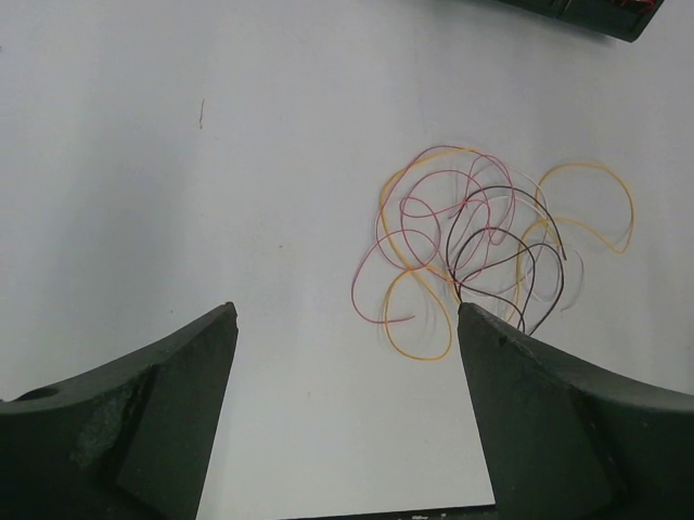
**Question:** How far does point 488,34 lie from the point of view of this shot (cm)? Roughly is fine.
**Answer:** 46cm

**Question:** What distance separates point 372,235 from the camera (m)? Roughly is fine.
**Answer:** 0.38m

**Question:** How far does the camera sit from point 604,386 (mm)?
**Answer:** 77mm

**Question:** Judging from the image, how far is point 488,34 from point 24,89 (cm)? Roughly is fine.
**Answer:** 43cm

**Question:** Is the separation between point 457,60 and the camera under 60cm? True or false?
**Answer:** True

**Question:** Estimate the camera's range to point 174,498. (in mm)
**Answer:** 97mm

